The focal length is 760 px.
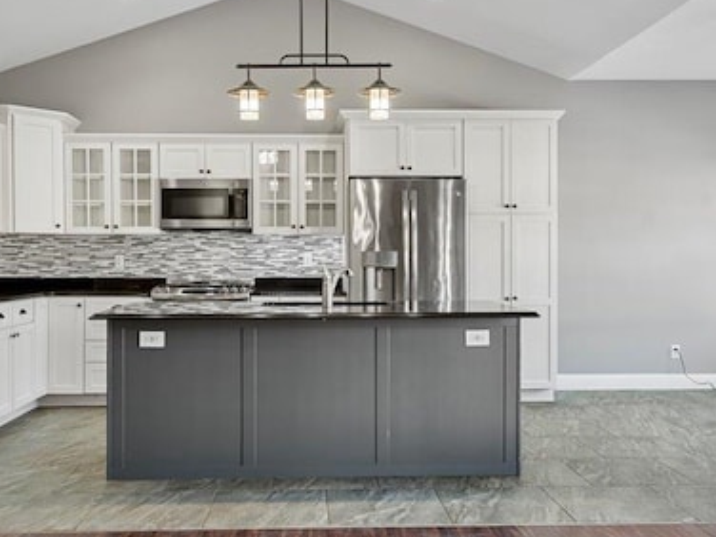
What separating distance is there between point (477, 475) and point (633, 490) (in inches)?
31.4

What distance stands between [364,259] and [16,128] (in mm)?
2965

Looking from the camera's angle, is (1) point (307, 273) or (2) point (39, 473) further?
(1) point (307, 273)

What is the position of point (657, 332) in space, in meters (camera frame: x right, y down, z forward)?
(2.67, 0.57, 6.88)

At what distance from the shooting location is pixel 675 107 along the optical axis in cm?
686

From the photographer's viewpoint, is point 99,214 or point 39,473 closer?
point 39,473

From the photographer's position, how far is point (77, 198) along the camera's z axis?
6390 millimetres

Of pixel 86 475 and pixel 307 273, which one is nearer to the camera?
pixel 86 475

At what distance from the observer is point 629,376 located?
6.85 meters

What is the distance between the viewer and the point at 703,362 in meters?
6.87

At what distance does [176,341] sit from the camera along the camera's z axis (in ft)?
12.9

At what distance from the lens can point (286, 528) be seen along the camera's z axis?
341 centimetres

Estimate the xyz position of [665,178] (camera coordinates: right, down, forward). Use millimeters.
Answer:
(2740, -809, 6871)

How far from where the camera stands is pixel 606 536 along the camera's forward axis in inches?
132

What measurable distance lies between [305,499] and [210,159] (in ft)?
11.4

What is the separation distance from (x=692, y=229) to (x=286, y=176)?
364 centimetres

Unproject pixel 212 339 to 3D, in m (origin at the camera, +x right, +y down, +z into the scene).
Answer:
(-0.76, 0.37, 3.95)

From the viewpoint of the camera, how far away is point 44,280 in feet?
22.0

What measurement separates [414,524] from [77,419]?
3.26m

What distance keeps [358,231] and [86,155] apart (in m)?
2.42

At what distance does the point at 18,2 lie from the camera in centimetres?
545
